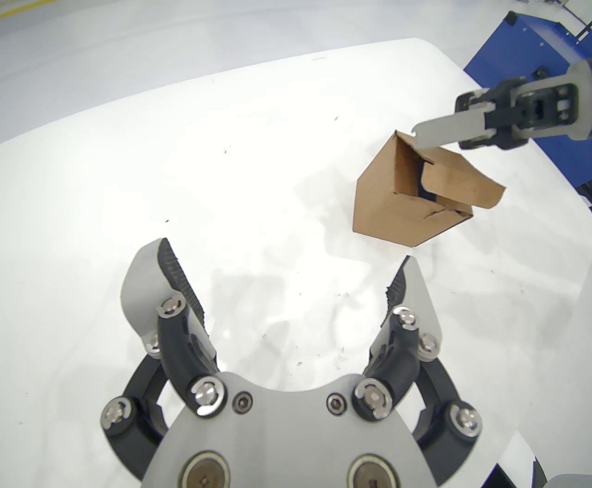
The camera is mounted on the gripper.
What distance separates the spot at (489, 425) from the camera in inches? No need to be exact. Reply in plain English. Its depth is about 8 inches.
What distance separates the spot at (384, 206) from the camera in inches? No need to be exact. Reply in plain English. Its depth is about 8 inches.
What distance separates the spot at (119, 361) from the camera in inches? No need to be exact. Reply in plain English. Its depth is about 7 inches.
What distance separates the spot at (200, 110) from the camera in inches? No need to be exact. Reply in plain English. Its depth is about 11 inches.
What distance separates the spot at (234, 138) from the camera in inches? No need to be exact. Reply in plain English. Its depth is about 11 inches.
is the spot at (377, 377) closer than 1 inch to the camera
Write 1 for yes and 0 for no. 0
